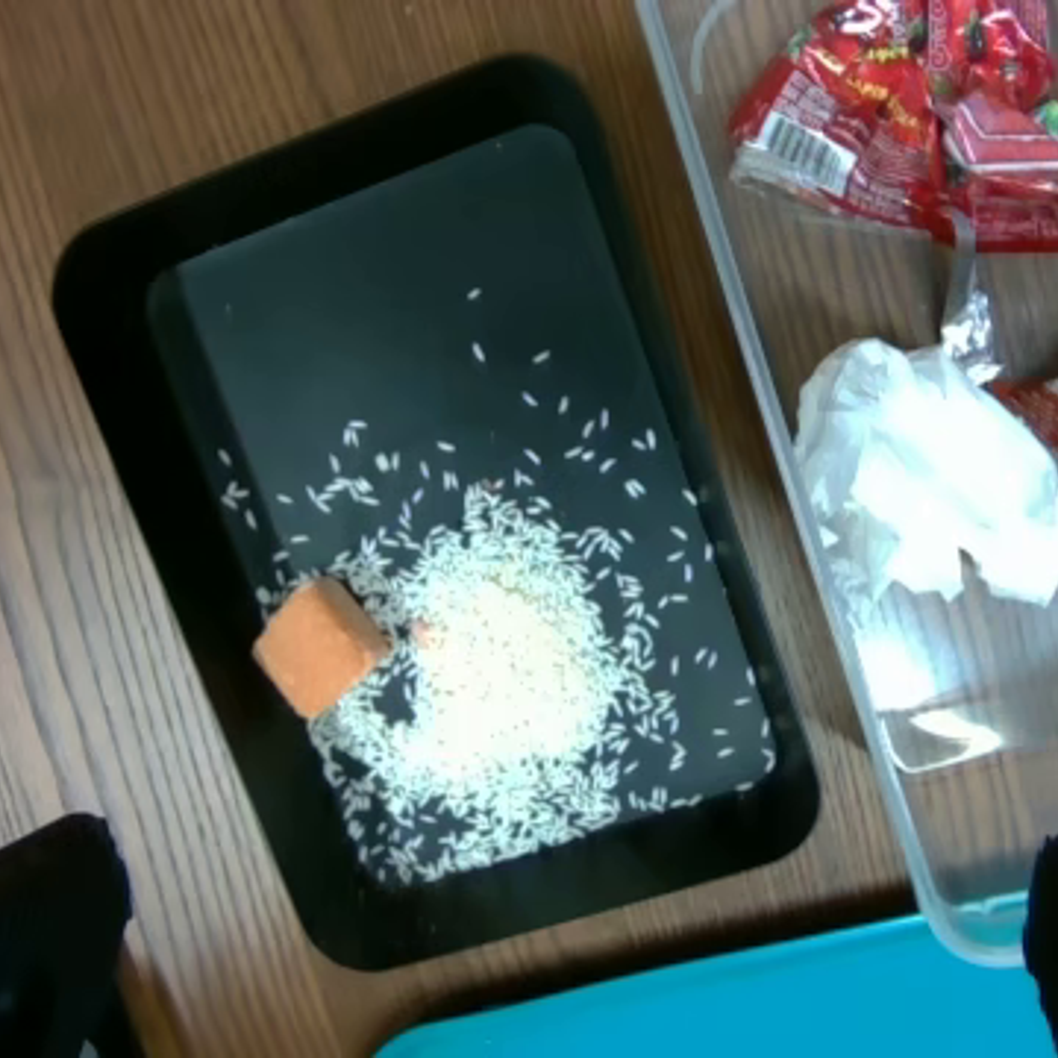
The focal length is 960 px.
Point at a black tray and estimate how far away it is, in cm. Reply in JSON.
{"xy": [218, 412], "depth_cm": 34.6}
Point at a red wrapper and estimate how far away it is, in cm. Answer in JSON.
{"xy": [900, 72], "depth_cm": 29.4}
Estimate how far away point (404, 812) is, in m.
0.362
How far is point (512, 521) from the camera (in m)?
0.342
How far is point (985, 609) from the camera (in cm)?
33.5
